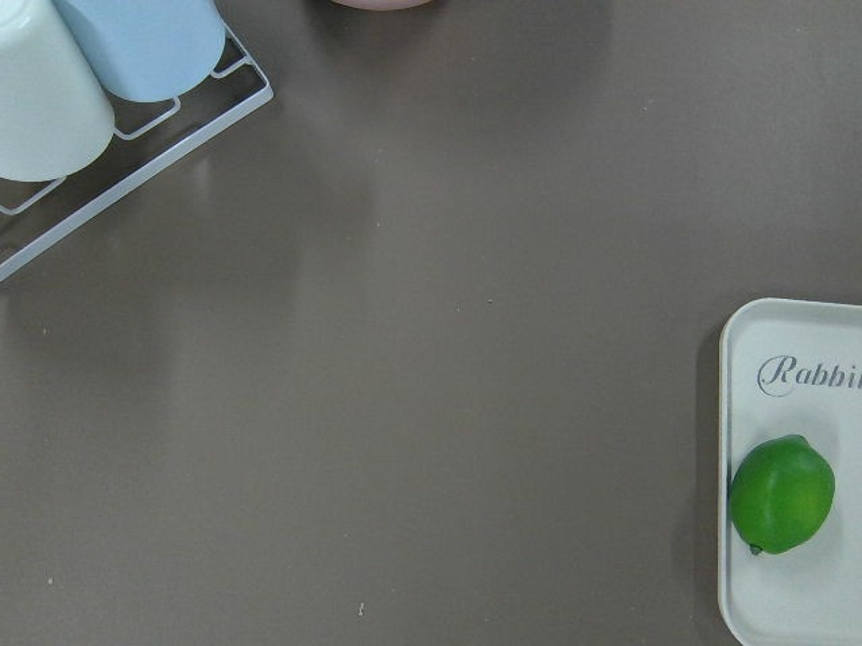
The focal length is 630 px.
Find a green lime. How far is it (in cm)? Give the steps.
Pixel: (783, 490)
Edges: (740, 535), (820, 455)
Apparent size = √((820 − 740)² + (535 − 455)²) = 113 px
Physical size ≈ 6.5 cm
Depth = focal length × physical size / apparent size = 630 × 6.5 / 113 = 36.2 cm
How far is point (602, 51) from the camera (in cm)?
44.3
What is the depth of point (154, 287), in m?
0.403
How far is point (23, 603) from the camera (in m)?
0.370
